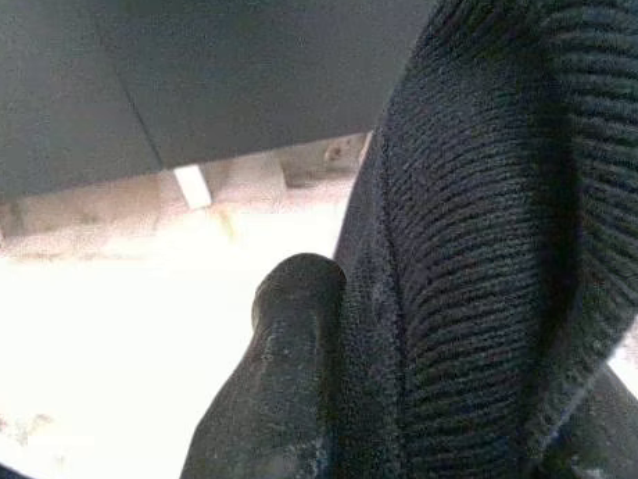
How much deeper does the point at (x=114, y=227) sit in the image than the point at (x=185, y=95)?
~295mm
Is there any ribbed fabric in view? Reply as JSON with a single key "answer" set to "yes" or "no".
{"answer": "yes"}
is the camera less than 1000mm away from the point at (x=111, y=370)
Yes
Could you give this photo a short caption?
Dark ribbed fabric up close
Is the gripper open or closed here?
It's hard to tell, because the dark fabric fills much of the view and the gripper's jaws can't be made out clearly.
